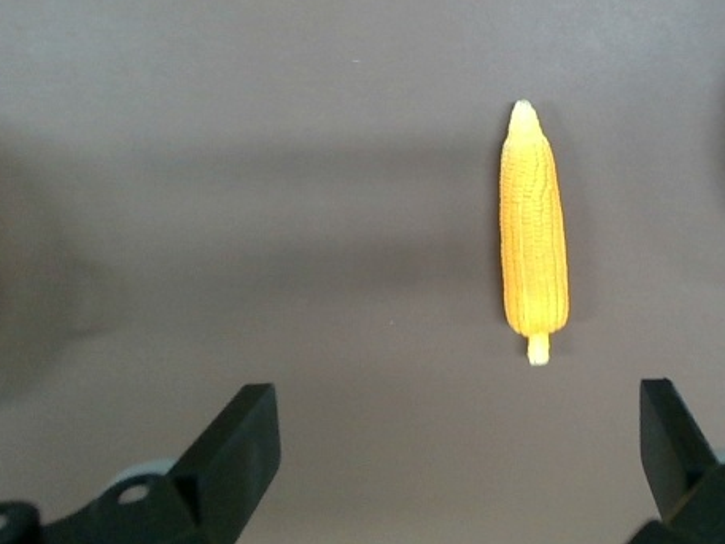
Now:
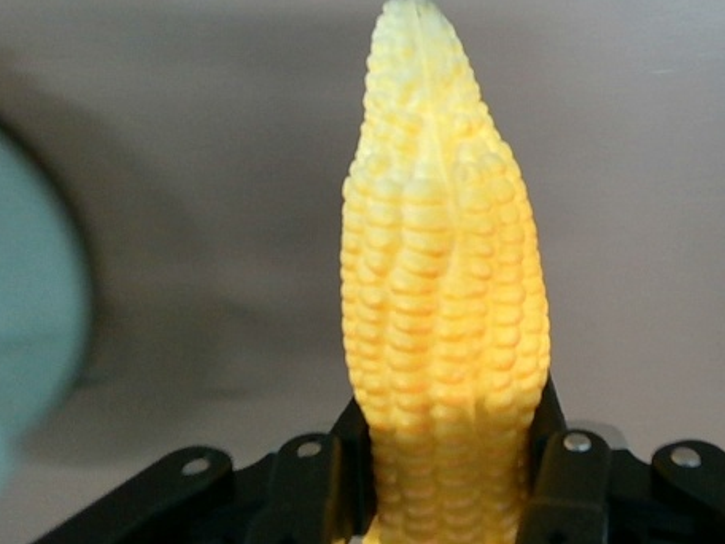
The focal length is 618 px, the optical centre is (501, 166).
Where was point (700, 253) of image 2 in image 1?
[406, 183]
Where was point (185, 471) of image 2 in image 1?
on the gripper
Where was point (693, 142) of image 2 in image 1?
[386, 104]
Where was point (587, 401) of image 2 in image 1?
[348, 307]
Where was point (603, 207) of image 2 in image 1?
[333, 157]
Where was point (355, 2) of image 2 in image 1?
[148, 33]
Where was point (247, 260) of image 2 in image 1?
[91, 223]
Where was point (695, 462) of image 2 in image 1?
on the gripper
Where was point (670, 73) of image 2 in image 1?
[361, 59]
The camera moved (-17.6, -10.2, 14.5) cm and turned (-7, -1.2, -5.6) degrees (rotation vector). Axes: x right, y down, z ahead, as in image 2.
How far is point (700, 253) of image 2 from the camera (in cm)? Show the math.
In image 1: (406, 183)
Lens distortion: small
Without the rotation = (406, 183) rotated by (7, 1.2, 5.6) degrees = (421, 99)
Shift in x = 421 - 700 = -279 px
Pixels from centre = 421 - 501 = -80 px
Depth = (focal length * move right - pixels from centre * move ahead) / shift = (618 * (-17.6) - (-80) * 14.5) / (-279) = (-10876.8 - (-1160)) / (-279) = -9716.8 / (-279) = 34.8 cm
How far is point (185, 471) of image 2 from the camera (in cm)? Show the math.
In image 1: it moves with the camera, so can't triangulate
Depth by eye: about 10.6 cm
